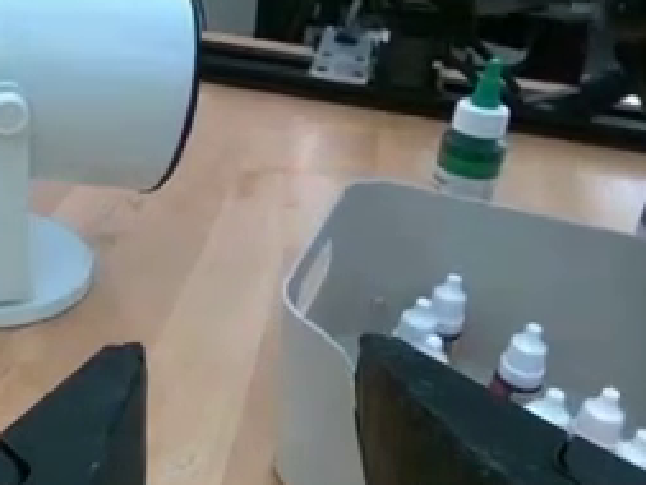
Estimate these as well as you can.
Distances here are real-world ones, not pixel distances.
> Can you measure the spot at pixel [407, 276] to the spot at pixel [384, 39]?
431 mm.
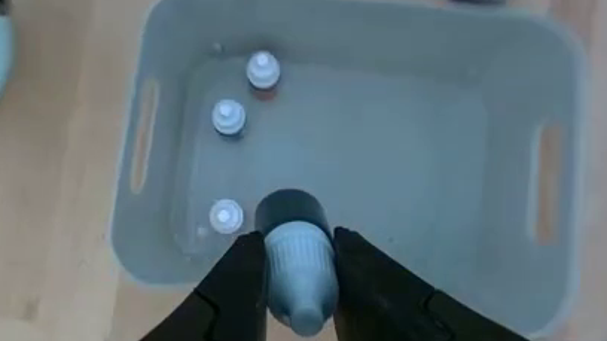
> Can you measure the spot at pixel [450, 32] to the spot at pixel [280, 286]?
181 mm.
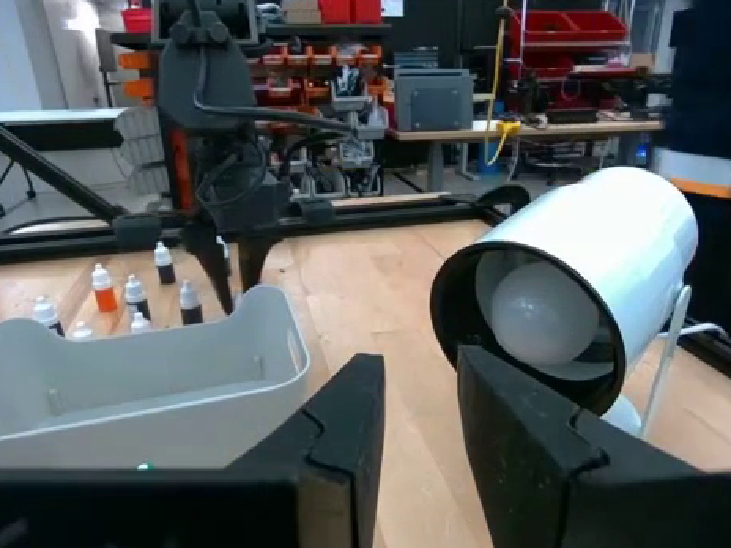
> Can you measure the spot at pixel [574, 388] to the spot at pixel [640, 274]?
75 mm.
